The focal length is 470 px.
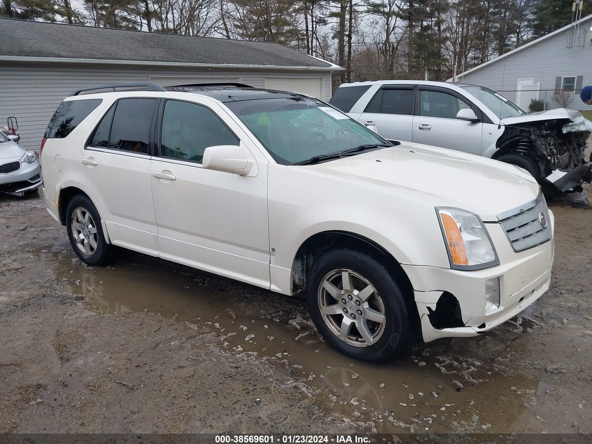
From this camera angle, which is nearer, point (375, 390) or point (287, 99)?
point (375, 390)

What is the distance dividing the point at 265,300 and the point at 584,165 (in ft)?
18.9

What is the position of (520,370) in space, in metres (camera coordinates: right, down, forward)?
(1.49, 0.99, 3.13)

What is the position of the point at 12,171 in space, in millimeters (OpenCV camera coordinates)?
(-5438, -966, 9038)

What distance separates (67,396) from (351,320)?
1.92 m

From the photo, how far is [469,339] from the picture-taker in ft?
11.6

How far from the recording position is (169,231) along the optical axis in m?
4.15

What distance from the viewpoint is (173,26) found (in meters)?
32.2

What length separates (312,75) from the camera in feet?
72.2

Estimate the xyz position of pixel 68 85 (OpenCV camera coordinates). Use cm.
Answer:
(-695, -417, 1440)

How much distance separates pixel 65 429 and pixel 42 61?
44.1ft

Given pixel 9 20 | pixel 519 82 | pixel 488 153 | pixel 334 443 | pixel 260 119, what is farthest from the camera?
pixel 519 82

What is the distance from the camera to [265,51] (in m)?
22.2

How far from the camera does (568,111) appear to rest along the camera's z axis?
23.9ft

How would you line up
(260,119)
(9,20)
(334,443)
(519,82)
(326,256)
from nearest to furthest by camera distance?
(334,443) < (326,256) < (260,119) < (9,20) < (519,82)

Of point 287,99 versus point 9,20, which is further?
point 9,20

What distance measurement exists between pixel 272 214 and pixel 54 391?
1.86 m

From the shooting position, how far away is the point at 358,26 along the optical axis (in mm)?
35150

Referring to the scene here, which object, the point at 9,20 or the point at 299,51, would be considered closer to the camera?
the point at 9,20

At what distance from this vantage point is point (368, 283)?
307cm

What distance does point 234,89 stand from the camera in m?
4.63

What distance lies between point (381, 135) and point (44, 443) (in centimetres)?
675

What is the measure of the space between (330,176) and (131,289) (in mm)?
2597
